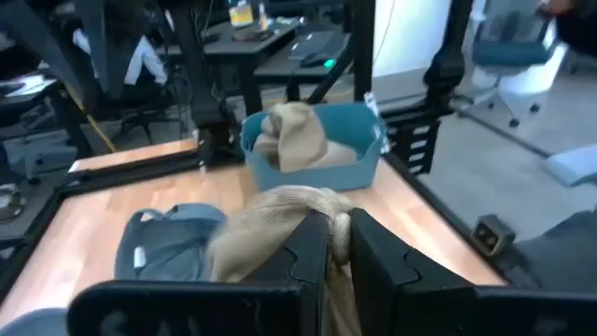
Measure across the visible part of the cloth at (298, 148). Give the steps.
Real size ≈ 11.6 cm
Opposite edges: (279, 168), (322, 126)
Apparent size = √((322 - 279)² + (168 - 126)²) = 60 px
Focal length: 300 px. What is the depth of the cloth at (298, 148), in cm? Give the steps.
Depth = focal length × real size / apparent size = 300 × 11.6 / 60 = 58.0 cm
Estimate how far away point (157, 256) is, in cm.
48.2
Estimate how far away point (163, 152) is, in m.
0.794
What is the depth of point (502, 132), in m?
2.474
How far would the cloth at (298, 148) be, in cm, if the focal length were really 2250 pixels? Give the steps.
Depth = focal length × real size / apparent size = 2250 × 11.6 / 60 = 435.0 cm
